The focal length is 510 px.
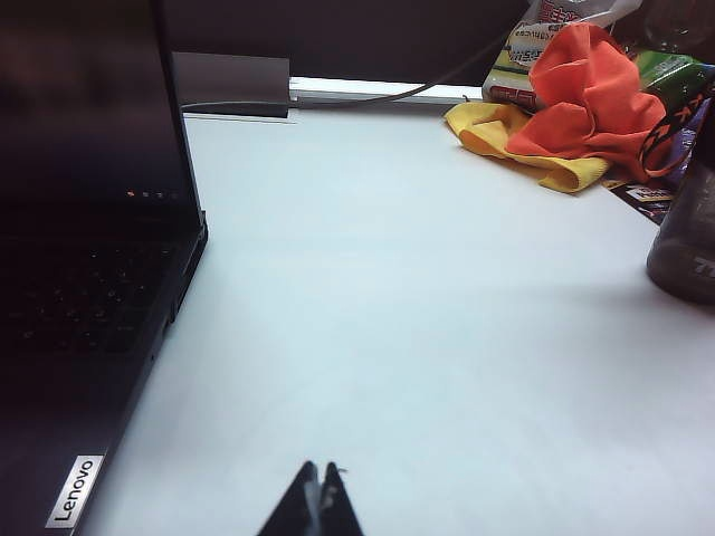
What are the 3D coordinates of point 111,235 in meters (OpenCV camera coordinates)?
(-0.179, -0.022, 0.361)

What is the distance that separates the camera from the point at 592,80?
1.903 ft

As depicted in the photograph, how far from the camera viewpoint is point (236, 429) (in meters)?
0.254

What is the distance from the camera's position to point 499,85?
2.188ft

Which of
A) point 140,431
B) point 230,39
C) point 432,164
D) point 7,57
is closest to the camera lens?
point 140,431

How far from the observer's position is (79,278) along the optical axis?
319 millimetres

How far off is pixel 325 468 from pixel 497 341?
144mm

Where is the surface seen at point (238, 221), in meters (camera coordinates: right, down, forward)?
(-0.107, -0.038, 0.432)

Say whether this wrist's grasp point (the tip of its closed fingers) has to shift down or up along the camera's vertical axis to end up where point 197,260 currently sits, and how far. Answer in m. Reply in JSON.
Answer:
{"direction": "up", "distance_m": 0.041}

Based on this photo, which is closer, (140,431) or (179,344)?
(140,431)

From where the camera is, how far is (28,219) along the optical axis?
36.2 cm

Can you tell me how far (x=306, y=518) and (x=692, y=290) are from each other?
38.9cm

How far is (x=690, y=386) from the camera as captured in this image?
30.6cm

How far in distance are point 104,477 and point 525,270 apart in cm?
31.3

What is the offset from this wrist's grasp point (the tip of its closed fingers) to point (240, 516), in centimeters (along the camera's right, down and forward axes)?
(-4.3, 6.9, 12.0)

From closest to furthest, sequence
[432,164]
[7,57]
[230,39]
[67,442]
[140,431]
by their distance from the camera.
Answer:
[67,442], [140,431], [7,57], [432,164], [230,39]

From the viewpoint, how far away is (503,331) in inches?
13.26

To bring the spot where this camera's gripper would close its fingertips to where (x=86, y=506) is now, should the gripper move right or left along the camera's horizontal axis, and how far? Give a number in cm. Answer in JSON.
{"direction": "left", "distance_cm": 10.0}

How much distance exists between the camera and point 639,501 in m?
0.238

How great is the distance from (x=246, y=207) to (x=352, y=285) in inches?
5.78

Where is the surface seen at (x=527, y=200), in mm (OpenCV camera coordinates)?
(165, -67, 513)

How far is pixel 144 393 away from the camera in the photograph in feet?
0.878

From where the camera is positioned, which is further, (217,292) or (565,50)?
(565,50)

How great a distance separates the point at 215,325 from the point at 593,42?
0.551 m

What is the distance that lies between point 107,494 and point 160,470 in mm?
22

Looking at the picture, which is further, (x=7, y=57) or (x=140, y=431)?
(x=7, y=57)

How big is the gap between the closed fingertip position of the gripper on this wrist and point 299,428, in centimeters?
17.0
